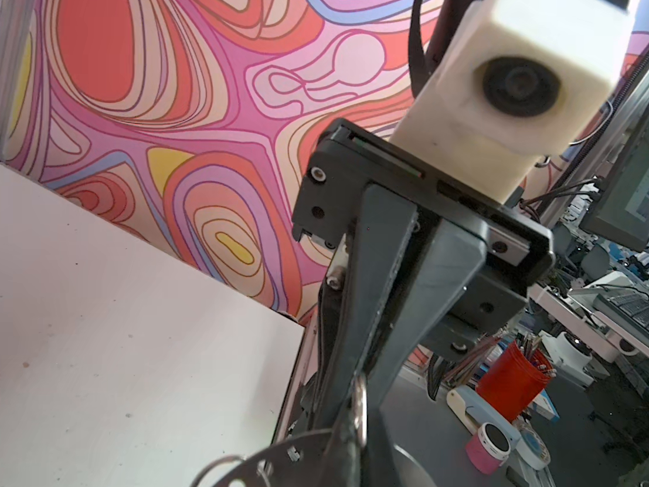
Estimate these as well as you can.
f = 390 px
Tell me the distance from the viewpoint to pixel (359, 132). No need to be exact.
15 centimeters

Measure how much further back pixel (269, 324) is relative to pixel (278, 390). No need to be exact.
12 centimeters

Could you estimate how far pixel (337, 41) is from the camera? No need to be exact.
67 centimeters

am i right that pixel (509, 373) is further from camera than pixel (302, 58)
yes

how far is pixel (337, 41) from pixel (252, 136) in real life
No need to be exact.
23 centimeters

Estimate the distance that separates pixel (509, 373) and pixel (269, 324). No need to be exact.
53 centimeters

